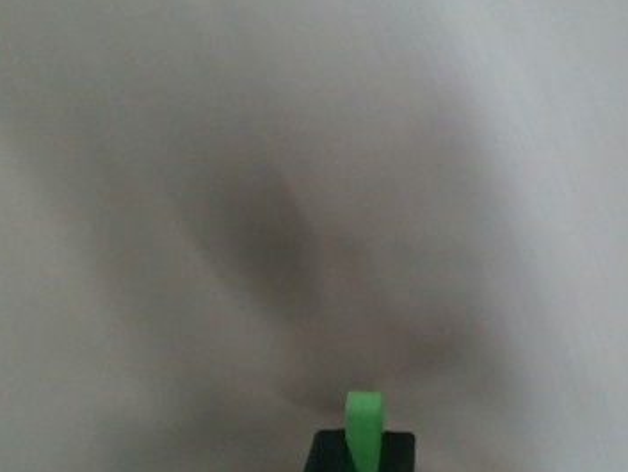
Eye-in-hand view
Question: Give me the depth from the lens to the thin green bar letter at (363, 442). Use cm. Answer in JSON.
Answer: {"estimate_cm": 16.1}

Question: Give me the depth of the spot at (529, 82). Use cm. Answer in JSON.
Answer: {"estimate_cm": 17.9}

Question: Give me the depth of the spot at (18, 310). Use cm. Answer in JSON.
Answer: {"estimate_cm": 20.6}

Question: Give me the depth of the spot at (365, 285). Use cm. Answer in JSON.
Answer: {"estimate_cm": 19.4}

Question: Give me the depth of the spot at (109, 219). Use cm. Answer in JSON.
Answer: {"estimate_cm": 19.9}

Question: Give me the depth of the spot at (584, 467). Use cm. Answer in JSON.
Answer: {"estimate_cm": 19.7}

